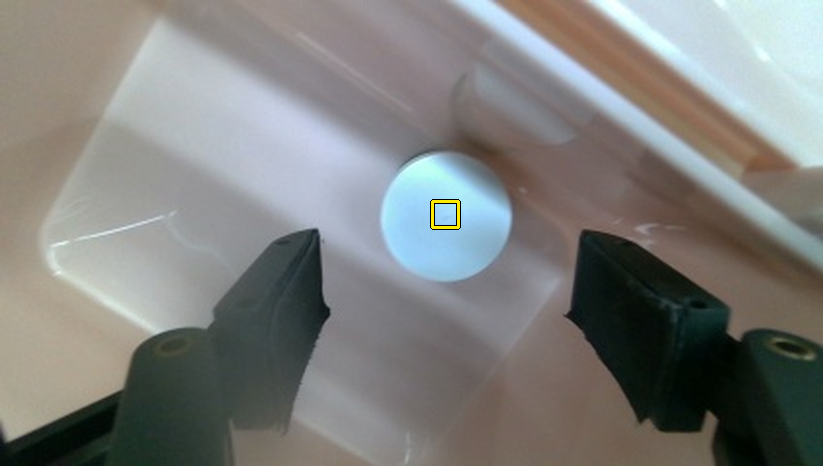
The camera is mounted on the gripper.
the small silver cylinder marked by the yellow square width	4.0 cm
